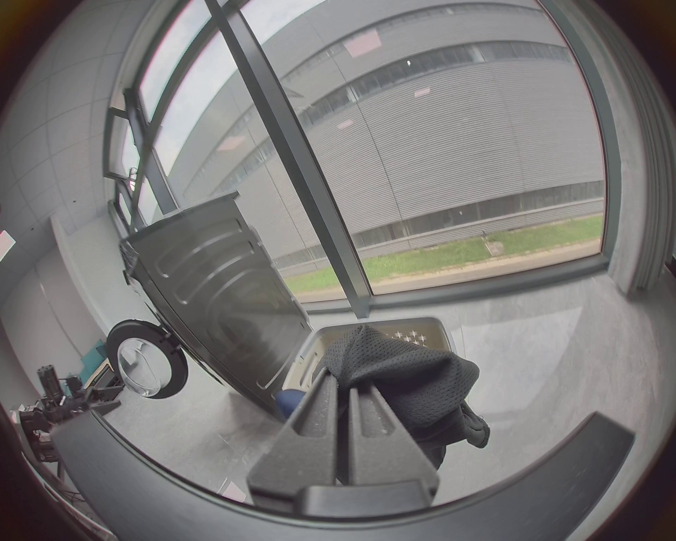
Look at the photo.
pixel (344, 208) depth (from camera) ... 869 millimeters
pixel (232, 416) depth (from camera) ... 703 millimeters
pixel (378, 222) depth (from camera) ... 850 millimeters
